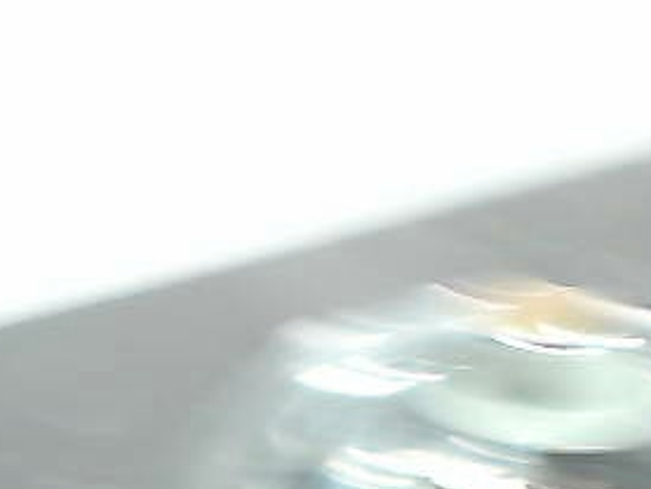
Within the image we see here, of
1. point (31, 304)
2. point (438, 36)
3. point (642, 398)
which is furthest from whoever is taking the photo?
point (438, 36)

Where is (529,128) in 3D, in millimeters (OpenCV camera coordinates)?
(184, -104, 980)

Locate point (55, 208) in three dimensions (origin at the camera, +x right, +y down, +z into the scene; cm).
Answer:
(-20.4, -2.7, 81.1)

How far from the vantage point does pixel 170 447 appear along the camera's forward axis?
61.0 centimetres

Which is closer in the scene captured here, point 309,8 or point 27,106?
point 27,106

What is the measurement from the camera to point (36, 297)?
81.6 centimetres

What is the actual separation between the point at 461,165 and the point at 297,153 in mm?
163

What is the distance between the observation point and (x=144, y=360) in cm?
70.8

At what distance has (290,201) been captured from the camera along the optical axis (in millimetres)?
896

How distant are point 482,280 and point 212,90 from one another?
0.841 ft

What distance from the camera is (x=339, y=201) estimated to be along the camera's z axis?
91.7 cm

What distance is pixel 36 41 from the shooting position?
30.03 inches

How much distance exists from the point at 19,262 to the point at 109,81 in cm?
15.3

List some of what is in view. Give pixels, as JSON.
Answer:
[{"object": "glass lid", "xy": [537, 469]}]

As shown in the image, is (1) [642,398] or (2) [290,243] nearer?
(1) [642,398]

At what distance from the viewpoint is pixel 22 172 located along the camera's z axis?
2.601 ft

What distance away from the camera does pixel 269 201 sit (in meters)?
0.89

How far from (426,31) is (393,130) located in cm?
8.4
